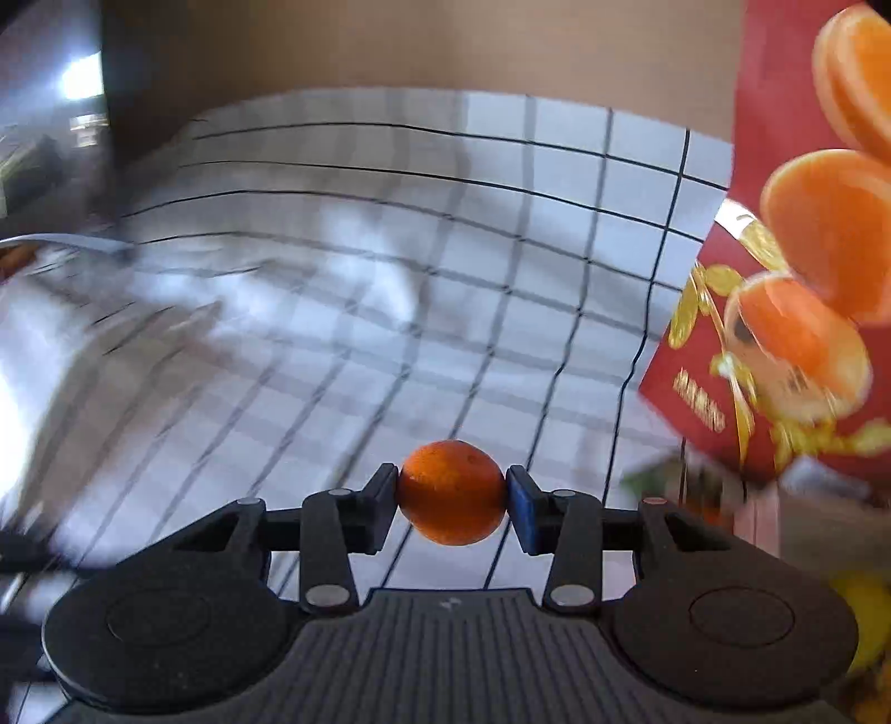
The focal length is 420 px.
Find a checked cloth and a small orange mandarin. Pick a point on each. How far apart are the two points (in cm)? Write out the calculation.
Checked cloth: pixel (389, 290), depth ≈ 25.5 cm
Small orange mandarin: pixel (453, 492), depth ≈ 11.9 cm
Difference in the image plane ≈ 9.6 cm
Depth difference = 25.5 - 11.9 = 13.6 cm
Distance = √(difference in the image plane² + depth difference²) = √(9.6² + 13.6²) = 16.6 cm
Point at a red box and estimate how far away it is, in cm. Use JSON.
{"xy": [790, 311], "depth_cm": 13.6}
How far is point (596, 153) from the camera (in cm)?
21.1
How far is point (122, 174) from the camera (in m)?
0.32
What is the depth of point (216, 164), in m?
0.29
